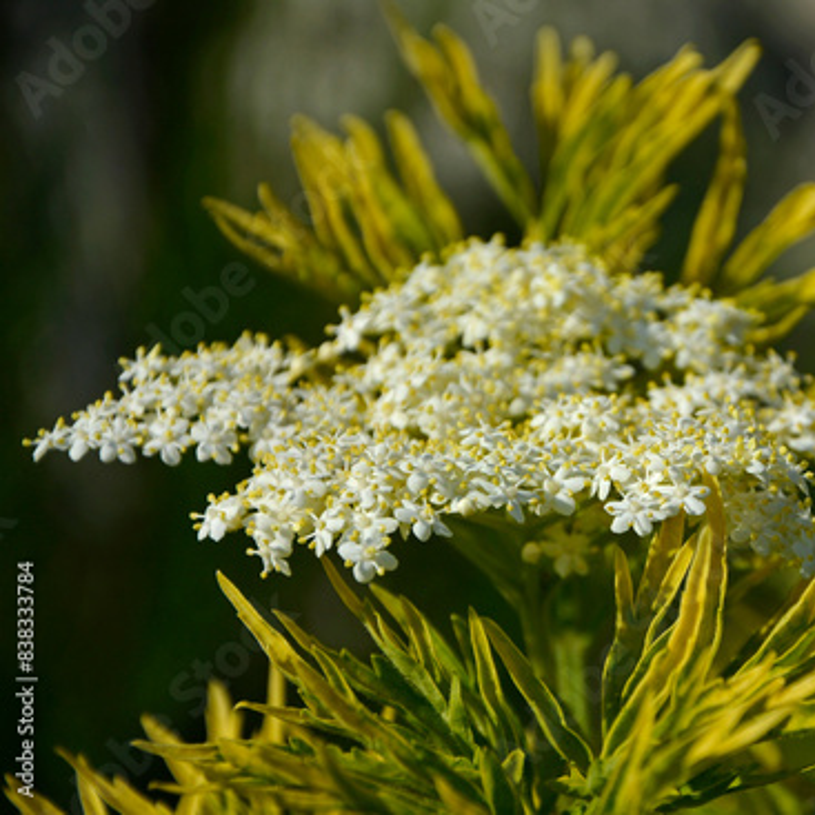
Depth ordering question: the cream colored florets at (509, 416) in front of the surface at (582, 200) relative to the camera? (yes/no) Yes.
Tell me the distance from the camera to the green leaf at (538, 698). I need it in inches. Tell me briefly. Approximately 10.8 inches.
Distance from camera to the surface at (649, 312): does it exceed 20 inches? (yes/no) No.
How far away does the surface at (591, 192) sit from the point where this was shot (inches)? Tell me briefly. 14.4 inches from the camera.
How far from the cream colored florets at (509, 416) is the surface at (649, 312) (inches)? Tell me briefly. Close to 1.4 inches.
How far off is the surface at (425, 292) from whoever took this picture (inches)? Tell me briefly. Around 12.7 inches.
Determine the distance from the green leaf at (538, 698) to the surface at (582, 200). I need it in inches. Tell me briefly. Roughly 5.0 inches.
